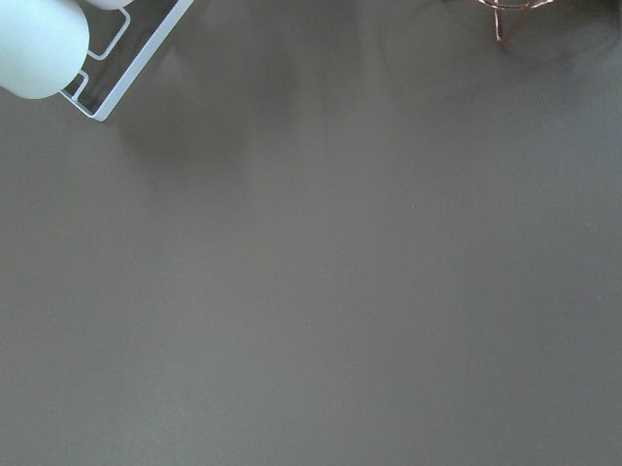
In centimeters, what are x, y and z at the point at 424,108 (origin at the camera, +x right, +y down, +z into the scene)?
(8.5, -9.7, 34.2)

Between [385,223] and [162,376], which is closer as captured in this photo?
[385,223]

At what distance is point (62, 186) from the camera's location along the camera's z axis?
1.277 feet

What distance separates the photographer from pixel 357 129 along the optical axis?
0.35 metres

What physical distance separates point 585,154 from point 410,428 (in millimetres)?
240

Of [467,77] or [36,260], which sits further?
[36,260]

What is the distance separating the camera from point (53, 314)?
39.2 cm

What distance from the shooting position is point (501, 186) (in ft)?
1.10

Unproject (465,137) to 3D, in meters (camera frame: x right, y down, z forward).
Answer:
(0.115, -0.074, 0.338)

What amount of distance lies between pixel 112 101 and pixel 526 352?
1.252ft

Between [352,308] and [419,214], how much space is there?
8.9 cm

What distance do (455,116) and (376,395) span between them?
0.724 ft

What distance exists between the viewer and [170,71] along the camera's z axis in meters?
0.37

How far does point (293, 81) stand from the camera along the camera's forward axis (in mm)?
358

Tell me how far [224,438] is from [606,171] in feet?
1.17

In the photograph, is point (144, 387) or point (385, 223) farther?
point (144, 387)

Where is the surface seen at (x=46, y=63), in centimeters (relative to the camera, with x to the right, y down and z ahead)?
(-16.4, -10.6, 27.8)

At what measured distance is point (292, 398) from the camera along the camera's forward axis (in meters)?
0.36

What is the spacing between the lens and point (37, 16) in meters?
0.26

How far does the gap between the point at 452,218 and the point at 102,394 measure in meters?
0.32

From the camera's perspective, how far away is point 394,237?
347 mm
